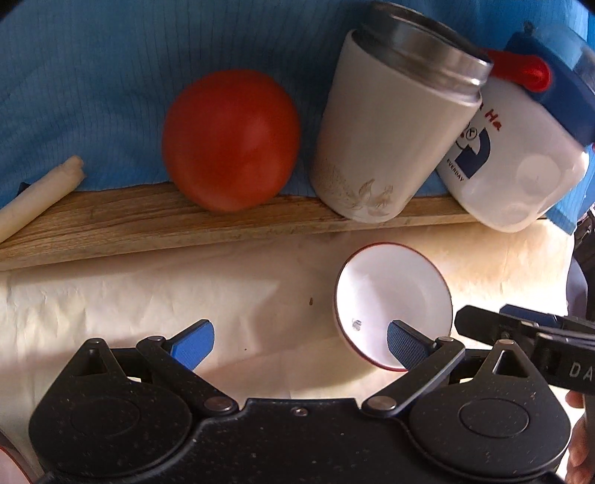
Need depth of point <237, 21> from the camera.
That's 8.6 centimeters.
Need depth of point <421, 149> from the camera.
That's 10.8 centimeters.
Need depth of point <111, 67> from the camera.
That's 9.8 centimeters.
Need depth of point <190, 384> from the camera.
That's 6.7 centimeters.
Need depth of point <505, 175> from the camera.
That's 13.2 centimeters.
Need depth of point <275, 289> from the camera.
That's 19.2 centimeters.
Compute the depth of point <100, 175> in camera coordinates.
Roughly 13.6 centimeters.
